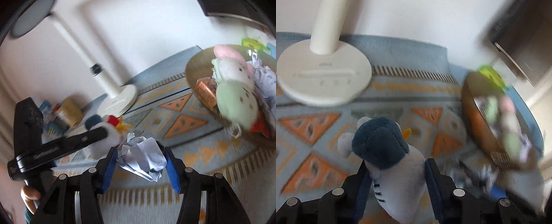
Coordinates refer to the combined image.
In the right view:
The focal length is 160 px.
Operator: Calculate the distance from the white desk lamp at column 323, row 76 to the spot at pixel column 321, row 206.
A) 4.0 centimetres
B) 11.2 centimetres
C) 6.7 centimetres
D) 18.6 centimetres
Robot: D
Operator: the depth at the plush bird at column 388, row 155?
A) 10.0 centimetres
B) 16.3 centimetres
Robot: A
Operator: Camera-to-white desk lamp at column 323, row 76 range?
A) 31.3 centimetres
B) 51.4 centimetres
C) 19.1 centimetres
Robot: C
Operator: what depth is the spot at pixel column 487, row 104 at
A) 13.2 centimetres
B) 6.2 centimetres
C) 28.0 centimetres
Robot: C
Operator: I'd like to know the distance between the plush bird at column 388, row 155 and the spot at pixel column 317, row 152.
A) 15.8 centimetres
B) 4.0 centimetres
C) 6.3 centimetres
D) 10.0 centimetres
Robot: D
